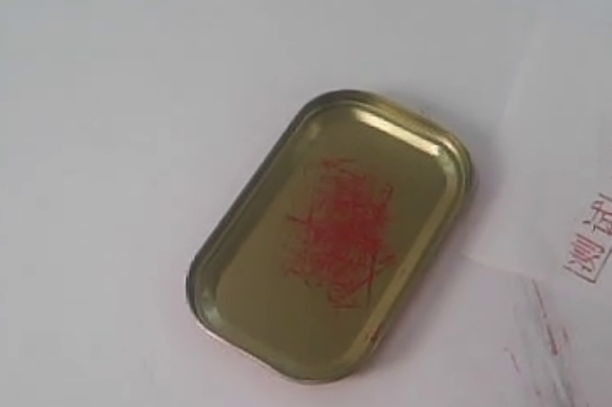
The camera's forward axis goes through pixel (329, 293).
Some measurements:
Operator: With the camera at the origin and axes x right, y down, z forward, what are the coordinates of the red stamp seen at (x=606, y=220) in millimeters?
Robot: [119, -32, 360]
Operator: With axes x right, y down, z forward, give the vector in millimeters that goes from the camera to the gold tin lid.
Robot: [-12, -6, 349]
